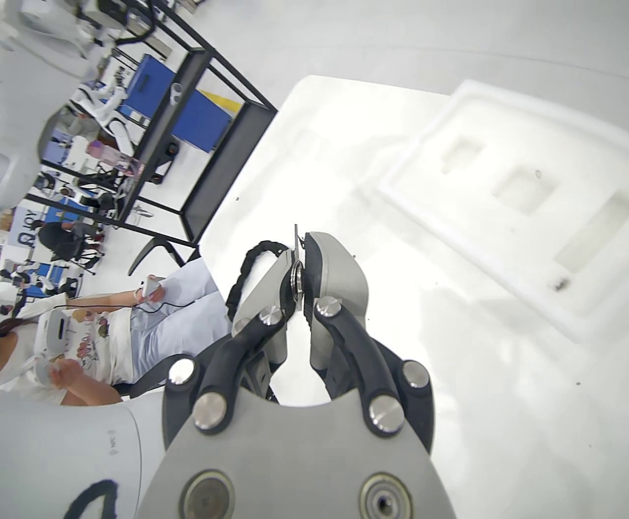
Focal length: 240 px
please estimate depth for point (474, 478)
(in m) I'd estimate 0.244 m.
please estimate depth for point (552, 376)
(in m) I'd estimate 0.231 m.
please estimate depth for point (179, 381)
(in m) I'd estimate 0.067 m.
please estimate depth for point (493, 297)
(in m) I'd estimate 0.284 m.
